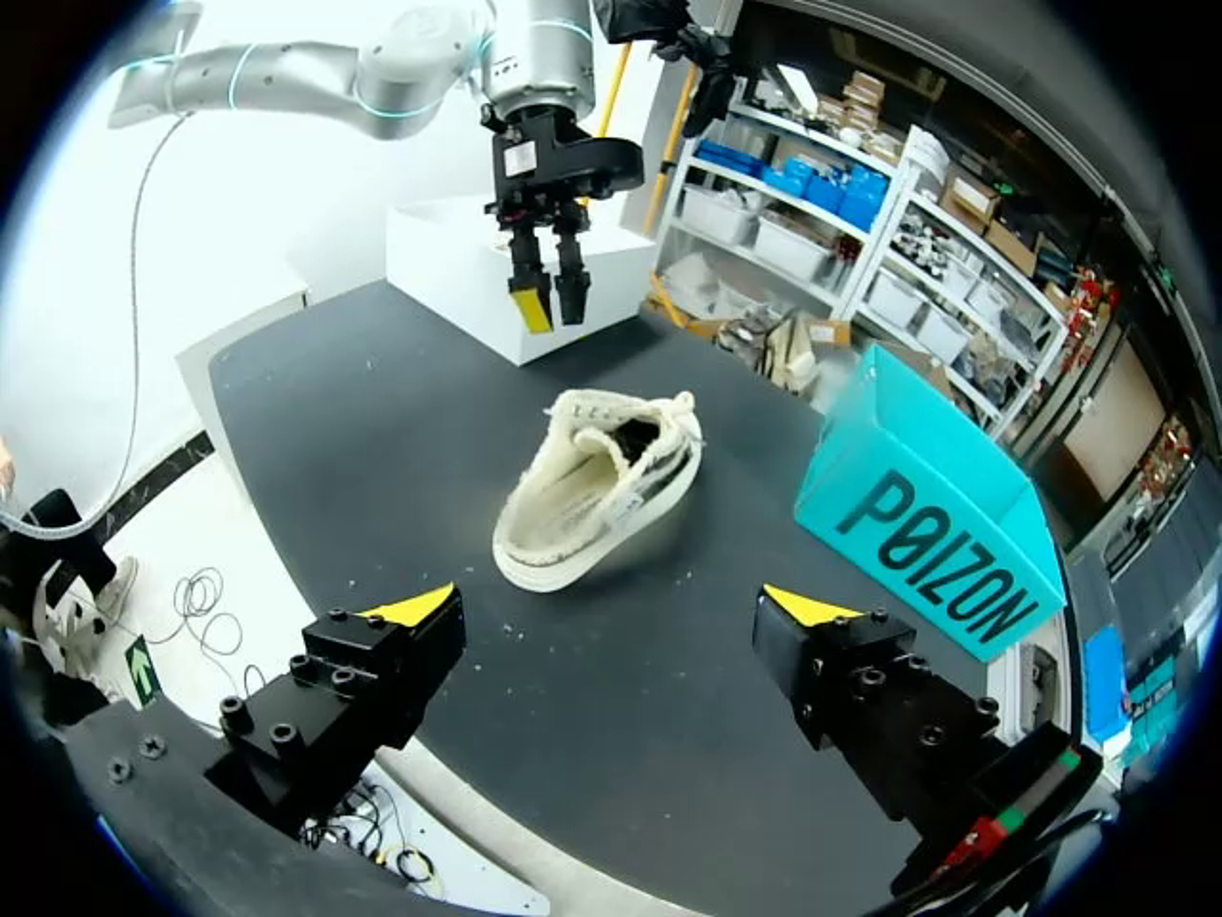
How wide is the shoe from the gripper's point of view, in centimetres?
12.4 centimeters
How far does the shoe located at x=592, y=488 sit from the teal shoebox located at x=936, y=507, in centimetres?
35.0 centimeters
